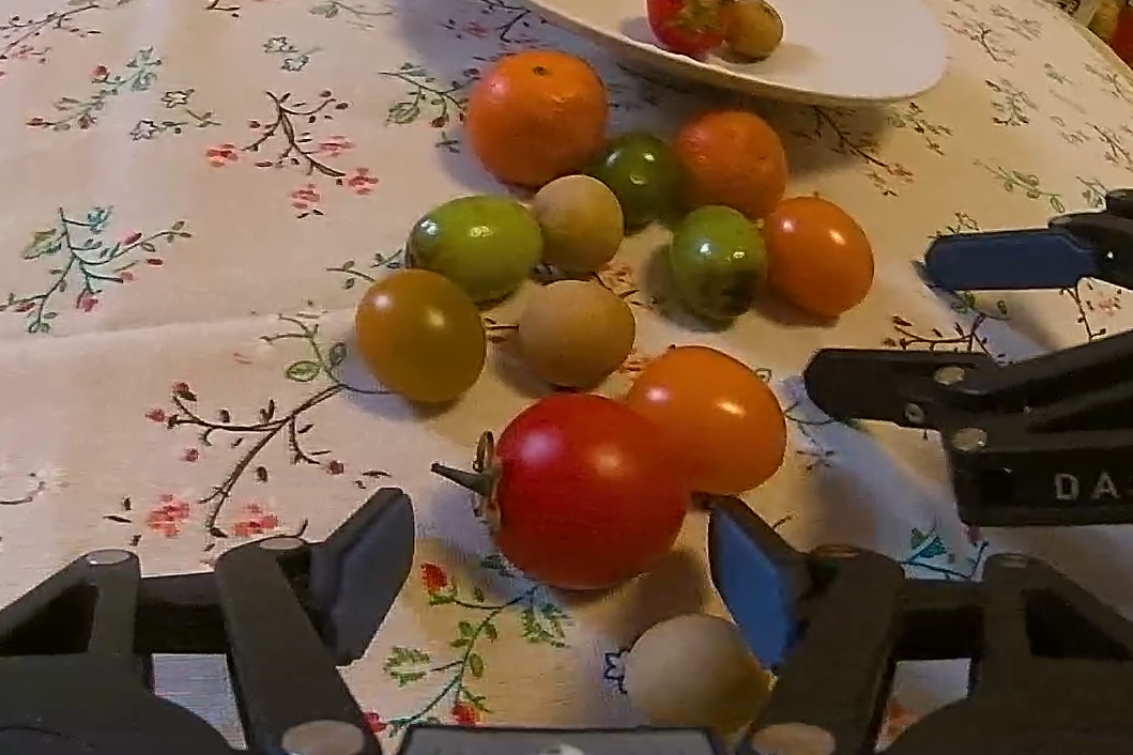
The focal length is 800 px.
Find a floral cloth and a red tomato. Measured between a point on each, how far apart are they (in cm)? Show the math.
Floral cloth: at (63, 216), depth ≈ 20.0 cm
Red tomato: at (818, 249), depth ≈ 21.4 cm
Gap across the image ≈ 21.8 cm
Depth gap = 21.4 - 20.0 = 1.4 cm
Distance = √(gap across the image² + depth gap²) = √(21.8² + 1.4²) = 21.8 cm
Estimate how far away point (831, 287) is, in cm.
21.5
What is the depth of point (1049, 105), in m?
0.361
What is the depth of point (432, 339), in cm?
17.6
